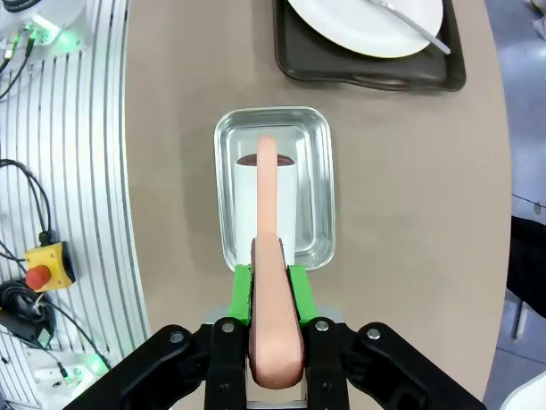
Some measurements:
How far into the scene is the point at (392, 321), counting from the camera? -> I'd say 43.8 cm.
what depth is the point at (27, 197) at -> It's about 50.0 cm away.
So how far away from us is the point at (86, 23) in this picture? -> The camera is 48.3 cm from the point at (86, 23).
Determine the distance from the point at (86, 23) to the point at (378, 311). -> My estimate is 72.2 cm.
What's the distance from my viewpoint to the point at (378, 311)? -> Roughly 43.4 cm.
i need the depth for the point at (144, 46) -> Roughly 37.2 cm from the viewpoint.
